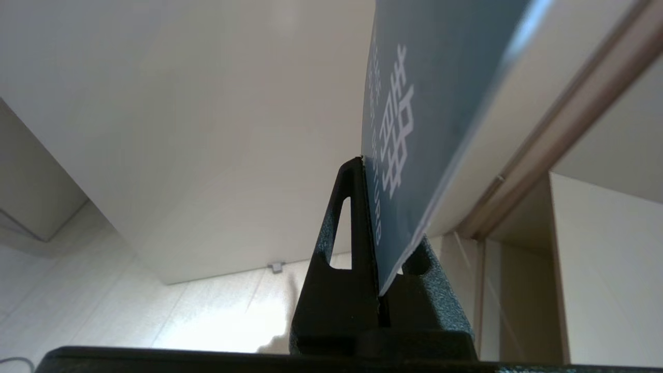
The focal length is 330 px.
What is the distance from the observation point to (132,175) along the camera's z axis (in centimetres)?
58.3

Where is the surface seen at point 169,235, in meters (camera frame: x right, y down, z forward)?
(-0.371, 0.109, 0.753)

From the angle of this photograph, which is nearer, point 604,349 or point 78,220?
point 604,349

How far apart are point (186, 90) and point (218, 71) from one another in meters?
0.057

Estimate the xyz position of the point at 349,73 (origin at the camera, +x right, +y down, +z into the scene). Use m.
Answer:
(0.025, -0.173, 0.503)

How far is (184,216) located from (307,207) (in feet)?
0.889

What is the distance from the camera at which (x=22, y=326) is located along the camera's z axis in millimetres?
879

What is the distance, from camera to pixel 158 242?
76.3 centimetres

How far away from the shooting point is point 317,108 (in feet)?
1.801

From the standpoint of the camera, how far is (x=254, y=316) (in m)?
0.929

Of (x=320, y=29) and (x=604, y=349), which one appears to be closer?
(x=320, y=29)

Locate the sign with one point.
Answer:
(414, 119)

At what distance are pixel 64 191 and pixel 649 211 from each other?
1.533 meters

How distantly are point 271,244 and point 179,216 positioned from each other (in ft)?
0.871

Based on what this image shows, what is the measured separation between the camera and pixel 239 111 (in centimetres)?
52.1

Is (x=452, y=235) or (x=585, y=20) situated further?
(x=452, y=235)

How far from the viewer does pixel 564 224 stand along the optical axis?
0.676m

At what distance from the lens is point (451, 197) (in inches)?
35.11
